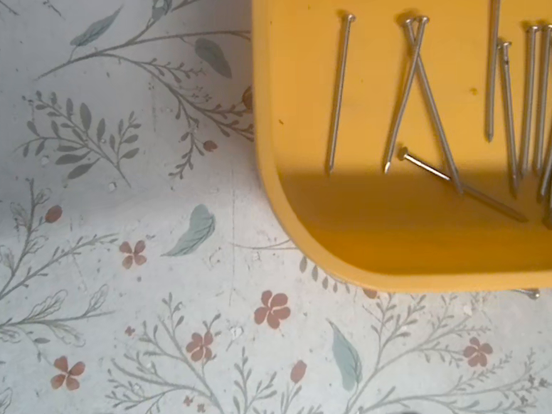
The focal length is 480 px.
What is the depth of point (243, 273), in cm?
22.2
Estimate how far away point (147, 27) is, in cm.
22.6
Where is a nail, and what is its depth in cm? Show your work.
Pixel: (348, 19)
Edges: (327, 172), (349, 14)
Size in the image = √((349 − 327)² + (172 − 14)²) = 160 px
Actual size ≈ 7.3 cm
Depth = focal length × actual size / size in the image = 480 × 7.3 / 160 = 21.9 cm
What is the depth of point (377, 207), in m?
0.231
